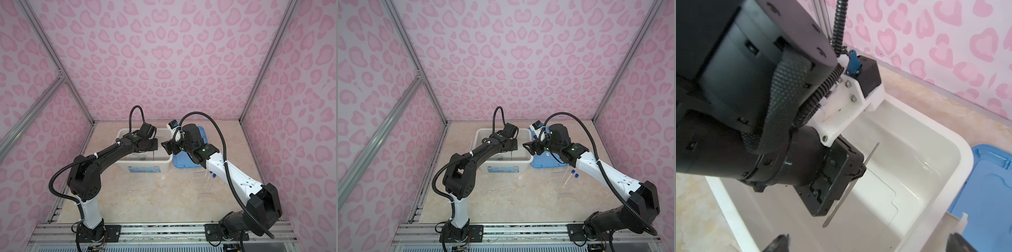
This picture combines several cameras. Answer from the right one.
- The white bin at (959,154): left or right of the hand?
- right
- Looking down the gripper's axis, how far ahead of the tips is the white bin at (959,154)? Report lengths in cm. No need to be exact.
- 12 cm
